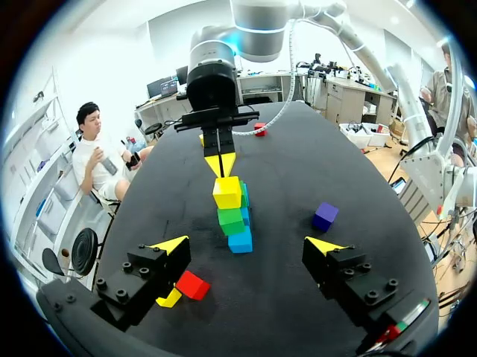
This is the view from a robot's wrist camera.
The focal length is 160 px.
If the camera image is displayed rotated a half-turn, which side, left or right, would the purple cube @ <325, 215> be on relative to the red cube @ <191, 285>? left
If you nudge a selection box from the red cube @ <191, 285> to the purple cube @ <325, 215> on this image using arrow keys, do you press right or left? right
